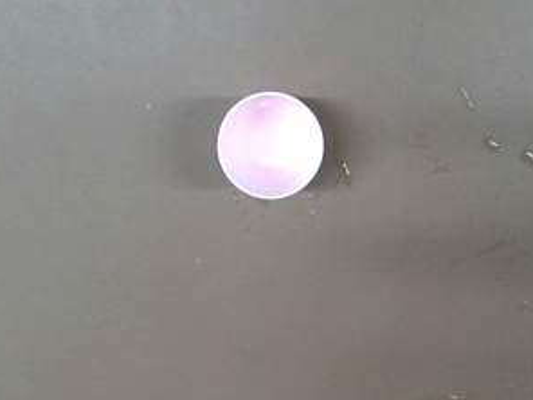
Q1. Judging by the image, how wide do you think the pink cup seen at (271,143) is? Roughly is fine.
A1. 8 cm.

